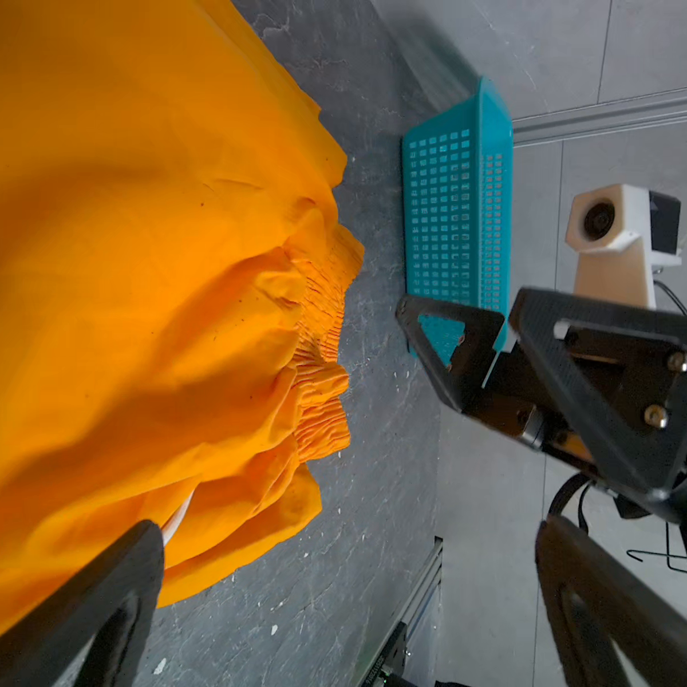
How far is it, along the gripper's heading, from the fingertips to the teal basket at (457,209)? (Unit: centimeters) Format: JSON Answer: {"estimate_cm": 39.1}
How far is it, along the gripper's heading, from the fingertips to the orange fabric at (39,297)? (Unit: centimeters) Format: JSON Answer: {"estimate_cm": 5.9}
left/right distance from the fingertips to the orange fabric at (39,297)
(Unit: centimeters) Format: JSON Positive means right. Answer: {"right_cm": -10.2}
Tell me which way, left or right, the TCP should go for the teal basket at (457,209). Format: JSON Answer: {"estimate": "right"}
